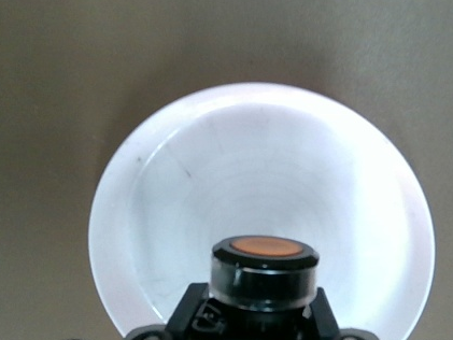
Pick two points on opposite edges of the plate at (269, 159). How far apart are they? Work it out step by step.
True size ~ 17.7 cm
Opposite edges: (94, 202), (431, 224)
Apparent size = sqrt((431 - 94)**2 + (224 - 202)**2) = 338 px
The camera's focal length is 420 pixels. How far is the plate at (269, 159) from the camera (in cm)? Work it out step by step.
Depth = focal length * true size / apparent size = 420 * 17.7 / 338 = 22.0 cm
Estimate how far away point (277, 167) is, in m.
0.221
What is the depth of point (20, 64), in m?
0.224
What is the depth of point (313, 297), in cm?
13.9
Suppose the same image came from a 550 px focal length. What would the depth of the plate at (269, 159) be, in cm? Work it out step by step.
Depth = focal length * true size / apparent size = 550 * 17.7 / 338 = 28.8 cm
